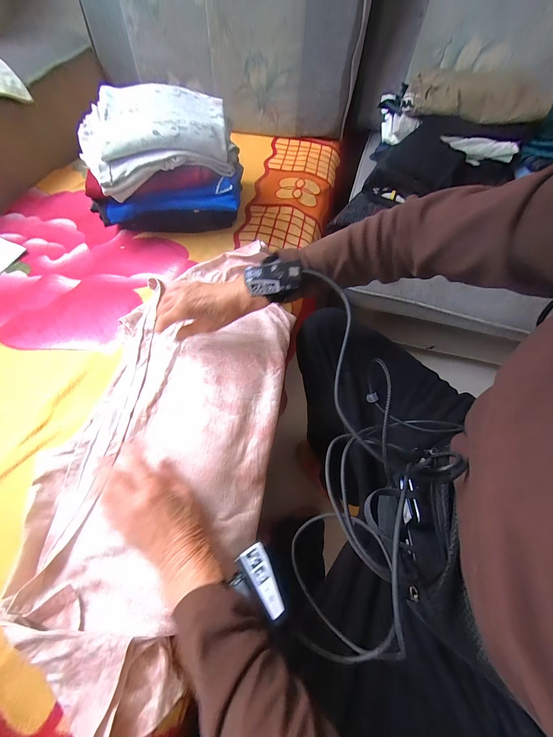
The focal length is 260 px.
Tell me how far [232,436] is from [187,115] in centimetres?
56.8

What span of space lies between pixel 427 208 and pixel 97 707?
587 mm

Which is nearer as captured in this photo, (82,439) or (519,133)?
(82,439)

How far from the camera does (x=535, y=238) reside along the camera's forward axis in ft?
0.677

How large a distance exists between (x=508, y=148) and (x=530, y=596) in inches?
35.55

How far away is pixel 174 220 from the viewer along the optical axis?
55.8 centimetres

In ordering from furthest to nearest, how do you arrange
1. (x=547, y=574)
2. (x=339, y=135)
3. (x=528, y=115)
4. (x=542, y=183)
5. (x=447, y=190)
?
(x=339, y=135) > (x=528, y=115) > (x=447, y=190) > (x=542, y=183) > (x=547, y=574)

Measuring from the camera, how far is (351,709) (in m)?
0.270

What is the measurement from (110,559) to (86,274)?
517 mm

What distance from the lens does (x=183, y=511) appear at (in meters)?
0.291

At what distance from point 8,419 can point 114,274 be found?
1.048ft

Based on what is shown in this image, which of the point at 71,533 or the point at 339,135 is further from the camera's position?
the point at 339,135

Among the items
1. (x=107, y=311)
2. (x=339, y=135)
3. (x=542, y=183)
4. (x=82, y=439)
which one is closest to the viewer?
(x=542, y=183)

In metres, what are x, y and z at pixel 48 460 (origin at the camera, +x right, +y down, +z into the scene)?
(-0.302, 0.122, 0.346)

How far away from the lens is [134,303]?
49.7 cm

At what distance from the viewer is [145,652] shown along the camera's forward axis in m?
0.267

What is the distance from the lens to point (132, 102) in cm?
47.2

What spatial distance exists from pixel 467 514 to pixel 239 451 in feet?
0.864

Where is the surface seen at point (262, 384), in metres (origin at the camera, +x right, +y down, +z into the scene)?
(-0.022, 0.026, 0.422)

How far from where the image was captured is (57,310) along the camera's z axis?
485mm

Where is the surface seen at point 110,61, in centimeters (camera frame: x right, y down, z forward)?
(-49.9, -92.6, 78.8)

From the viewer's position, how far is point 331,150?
0.800m

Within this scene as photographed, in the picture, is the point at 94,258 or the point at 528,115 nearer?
the point at 94,258
